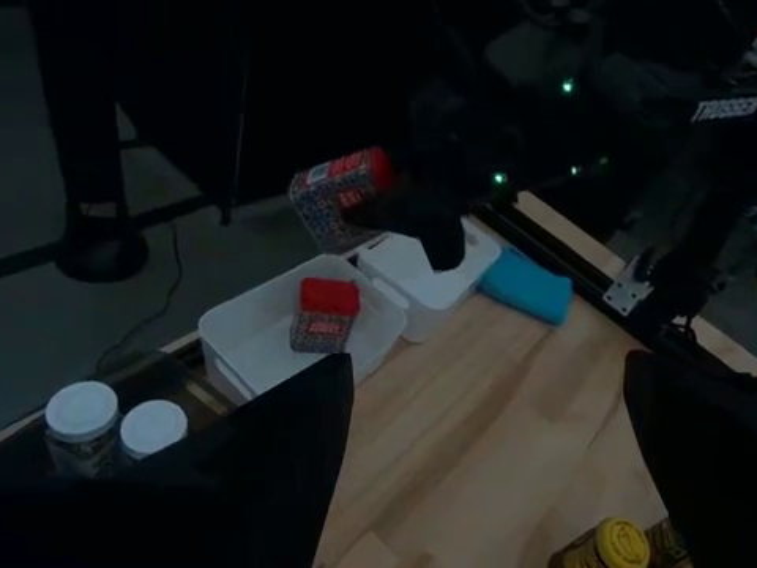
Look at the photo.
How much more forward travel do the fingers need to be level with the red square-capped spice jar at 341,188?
33.1 centimeters
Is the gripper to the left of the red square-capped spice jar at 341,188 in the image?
No
